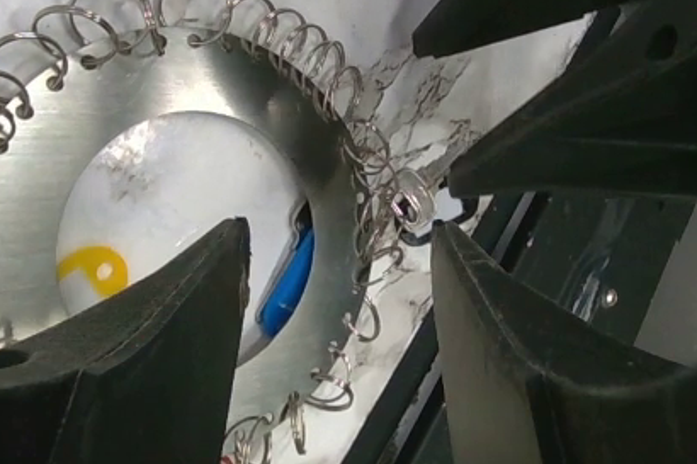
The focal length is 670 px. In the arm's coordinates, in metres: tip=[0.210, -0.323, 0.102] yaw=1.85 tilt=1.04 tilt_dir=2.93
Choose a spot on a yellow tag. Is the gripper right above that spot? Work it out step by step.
Yellow tag: at (102, 267)
Going straight down, the gripper lands at: (181, 208)
Gap right in the picture ≈ -0.025 m
Gap up in the picture ≈ -0.017 m
Picture right, in the arm's axes = (cos(yaw), sin(yaw)) = (cos(1.85), sin(1.85)) = (-0.276, 0.961)
Picture up, in the arm's axes = (-sin(yaw), cos(yaw)) = (-0.961, -0.276)
Move = gap right * picture right + gap up * picture up = -0.025 * (-0.276, 0.961) + (-0.017) * (-0.961, -0.276) = (0.023, -0.019) m
Target = tip + move = (0.210, -0.323) + (0.023, -0.019) = (0.233, -0.342) m
Length of the move = sqrt(0.023^2 + (-0.019)^2) = 0.030 m
Lined up (within 0.02 m)? 0.030 >= 0.02, so no
